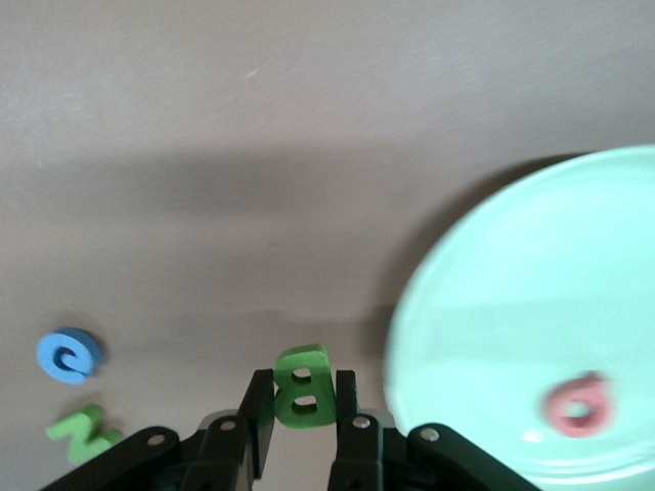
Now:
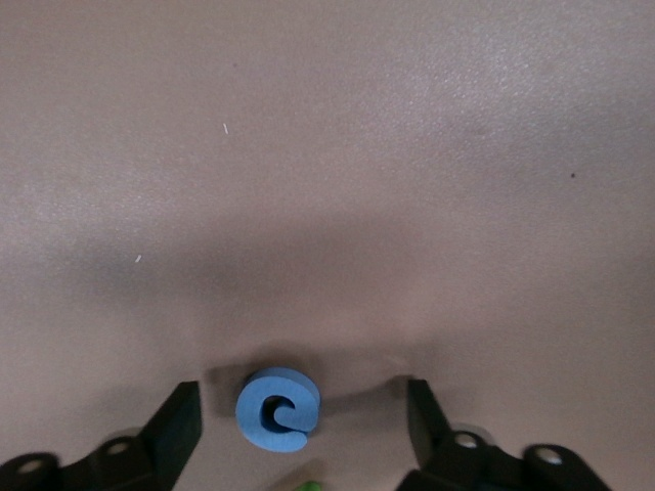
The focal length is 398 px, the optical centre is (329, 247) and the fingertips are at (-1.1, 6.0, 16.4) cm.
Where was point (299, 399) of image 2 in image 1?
[79, 352]
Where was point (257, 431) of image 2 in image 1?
[50, 366]
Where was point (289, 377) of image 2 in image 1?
[73, 337]
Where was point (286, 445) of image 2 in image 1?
[70, 379]
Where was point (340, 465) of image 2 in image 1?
[115, 395]
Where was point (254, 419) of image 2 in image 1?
[49, 359]
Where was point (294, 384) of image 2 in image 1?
[75, 341]
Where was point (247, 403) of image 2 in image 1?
[44, 347]
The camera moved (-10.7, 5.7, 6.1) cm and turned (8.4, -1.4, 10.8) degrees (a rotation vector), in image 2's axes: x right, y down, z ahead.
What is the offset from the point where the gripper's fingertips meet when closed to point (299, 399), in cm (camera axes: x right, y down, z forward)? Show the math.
Match in image 1: (79, 352)
Lens distortion: small
With the camera's turn undone = (79, 352) rotated by (-8.4, 1.4, -10.8) degrees = (108, 462)
Parallax in x = 108 - 299 = -191 px
Pixels from centre = 108 - 329 = -221 px
Depth = (focal length * move right - pixels from centre * move ahead) / parallax = (398 * (-10.7) - (-221) * 6.1) / (-191) = (-4258.6 - (-1348.1)) / (-191) = -2910.5 / (-191) = 15.2 cm
Right of the camera = (x - centre x) * depth / focal length = (299 - 329) * 15.2 / 398 = -1.1 cm
Down from the camera = (y - centre y) * depth / focal length = (399 - 247) * 15.2 / 398 = 5.8 cm
From the fingertips = (right, down, depth) - fingertips = (-1.1, 5.8, 15.2) - (-1.1, 6.0, 16.4) = (0.0, -0.2, -1.2) cm
If I closed now, would that point be between the fingertips? yes
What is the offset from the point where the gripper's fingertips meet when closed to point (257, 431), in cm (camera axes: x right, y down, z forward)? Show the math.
Match in image 1: (50, 366)
Lens distortion: small
With the camera's turn undone = (50, 366) rotated by (-8.4, 1.4, -10.8) degrees = (80, 483)
Parallax in x = 80 - 257 = -177 px
Pixels from centre = 80 - 329 = -249 px
Depth = (focal length * move right - pixels from centre * move ahead) / parallax = (398 * (-10.7) - (-249) * 6.1) / (-177) = (-4258.6 - (-1518.9)) / (-177) = -2739.7 / (-177) = 15.5 cm
Right of the camera = (x - centre x) * depth / focal length = (257 - 329) * 15.5 / 398 = -2.8 cm
Down from the camera = (y - centre y) * depth / focal length = (431 - 247) * 15.5 / 398 = 7.2 cm
From the fingertips = (right, down, depth) - fingertips = (-2.8, 7.2, 15.5) - (-1.1, 6.0, 16.4) = (-1.7, 1.2, -0.9) cm
If I closed now, would that point be between the fingertips? maybe
